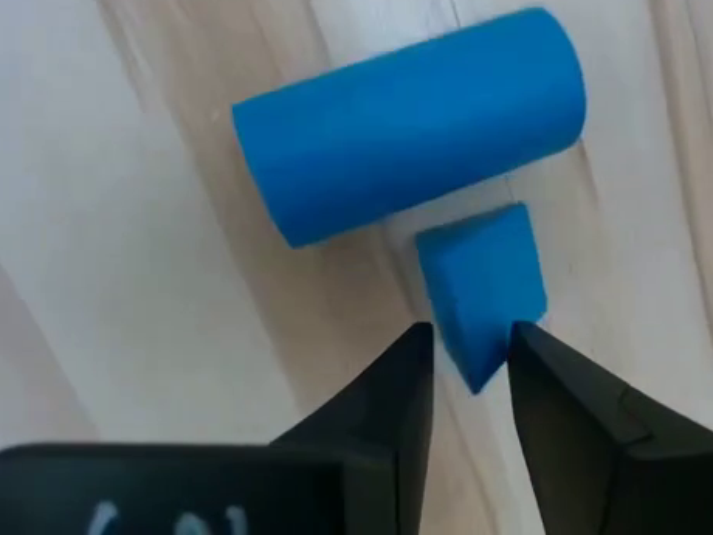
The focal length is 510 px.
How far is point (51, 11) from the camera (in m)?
0.10
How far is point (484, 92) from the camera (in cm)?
8.7
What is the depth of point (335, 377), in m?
0.12
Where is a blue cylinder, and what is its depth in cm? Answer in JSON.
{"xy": [409, 127], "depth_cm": 8.6}
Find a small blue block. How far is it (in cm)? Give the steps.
Position in the image: (482, 292)
Opposite edges: (434, 315), (544, 284)
Apparent size = √((544 − 434)² + (315 − 284)²) = 114 px
Real size ≈ 2.6 cm
Distance = focal length × real size ÷ apparent size = 510 × 2.6 ÷ 114 = 11.6 cm
